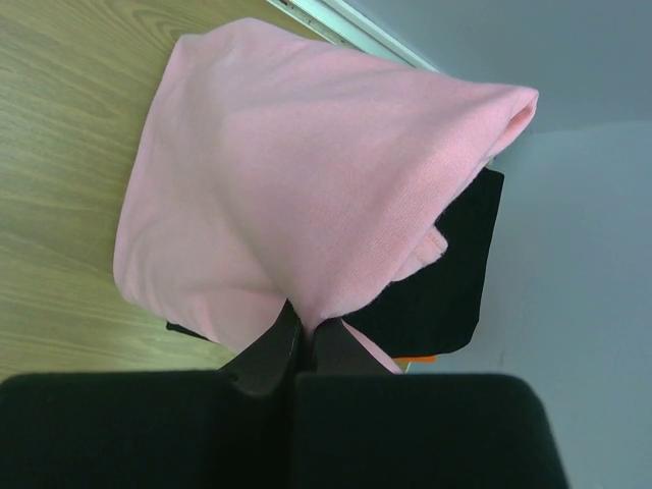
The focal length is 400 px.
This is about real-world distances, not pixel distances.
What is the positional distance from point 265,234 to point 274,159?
3.1 cm

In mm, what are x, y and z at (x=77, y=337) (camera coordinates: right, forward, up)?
(-198, 315, -71)

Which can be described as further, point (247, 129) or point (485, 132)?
point (247, 129)

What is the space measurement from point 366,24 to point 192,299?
312 mm

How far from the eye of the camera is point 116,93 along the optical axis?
29.8 centimetres

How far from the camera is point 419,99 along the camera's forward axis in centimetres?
14.6

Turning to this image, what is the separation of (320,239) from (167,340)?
27.0 centimetres

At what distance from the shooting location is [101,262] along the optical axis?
313 millimetres

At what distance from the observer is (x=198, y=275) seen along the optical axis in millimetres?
197

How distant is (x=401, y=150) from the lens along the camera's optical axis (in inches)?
5.00

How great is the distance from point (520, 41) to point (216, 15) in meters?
0.25

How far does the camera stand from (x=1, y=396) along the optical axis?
3.3 centimetres

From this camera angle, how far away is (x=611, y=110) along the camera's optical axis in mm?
377

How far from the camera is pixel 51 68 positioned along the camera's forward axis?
0.914ft

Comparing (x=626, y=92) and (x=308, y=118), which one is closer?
(x=308, y=118)

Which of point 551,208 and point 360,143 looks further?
point 551,208

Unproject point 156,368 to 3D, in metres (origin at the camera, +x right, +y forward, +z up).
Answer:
(-0.148, 0.345, -0.104)

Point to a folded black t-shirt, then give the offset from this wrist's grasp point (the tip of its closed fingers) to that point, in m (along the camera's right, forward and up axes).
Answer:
(458, 276), offset (0.137, 0.258, -0.010)
